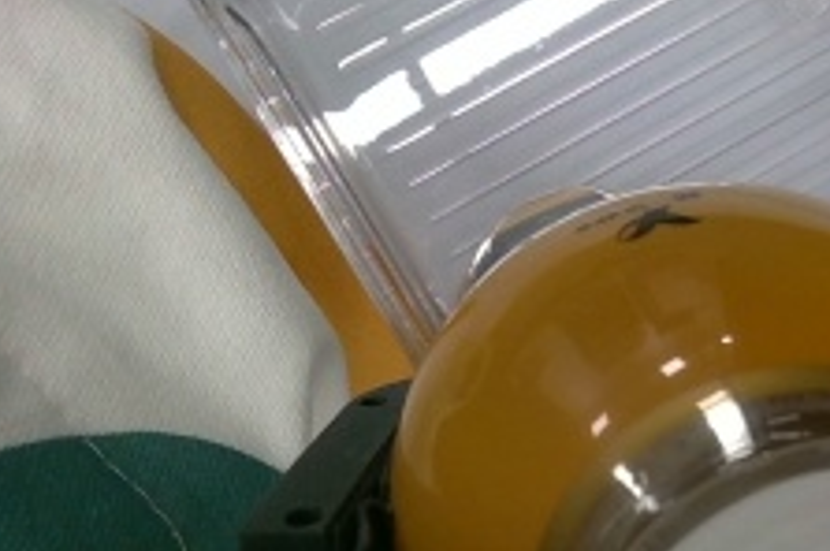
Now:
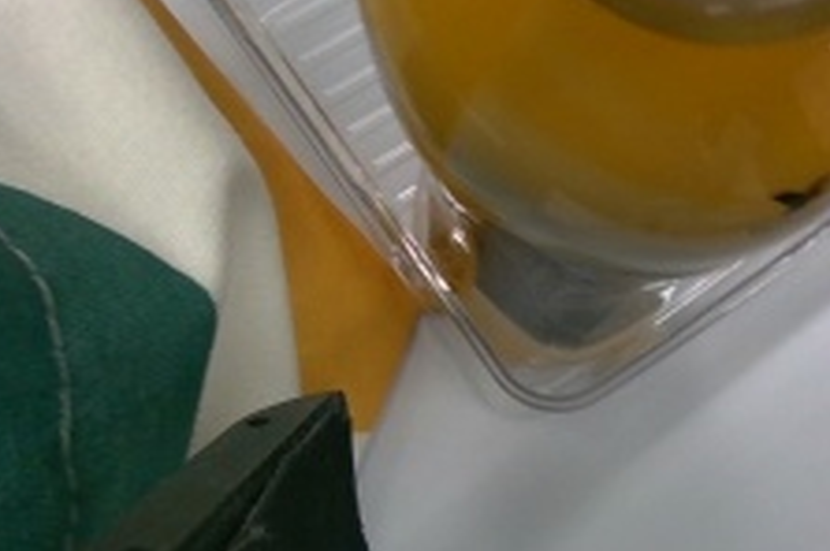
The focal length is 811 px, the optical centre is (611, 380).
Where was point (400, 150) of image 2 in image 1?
[454, 203]
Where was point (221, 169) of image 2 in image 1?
[305, 361]
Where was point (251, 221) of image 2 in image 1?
[327, 386]
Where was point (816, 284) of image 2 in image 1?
hidden
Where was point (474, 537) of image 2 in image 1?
out of view
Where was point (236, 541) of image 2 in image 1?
on the gripper
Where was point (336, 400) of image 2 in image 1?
on the gripper
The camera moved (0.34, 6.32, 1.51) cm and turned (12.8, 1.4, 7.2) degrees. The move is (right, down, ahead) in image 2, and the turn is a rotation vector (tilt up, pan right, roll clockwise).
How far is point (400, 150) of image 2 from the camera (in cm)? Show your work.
Same point in image 1: (454, 203)
Lens distortion: small
With the camera's turn undone = (454, 203) rotated by (-12.8, -1.4, -7.2) degrees = (427, 408)
Shift in y = 408 - 150 = 258 px
Pixels from centre = 408 - 380 = 28 px
Depth = (focal length * move down - pixels from centre * move ahead) / shift = (811 * 6.32 - 28 * 1.51) / 258 = (5125.52 - 42.28) / 258 = 5083.24 / 258 = 19.7 cm
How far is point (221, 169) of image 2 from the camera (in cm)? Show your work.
Same point in image 1: (305, 361)
Lens distortion: small
With the camera's turn undone = (305, 361) rotated by (-12.8, -1.4, -7.2) degrees = (286, 586)
Shift in y = 586 - 169 = 417 px
Pixels from centre = 586 - 380 = 206 px
Depth = (focal length * move down - pixels from centre * move ahead) / shift = (811 * 6.32 - 206 * 1.51) / 417 = (5125.52 - 311.06) / 417 = 4814.46 / 417 = 11.5 cm
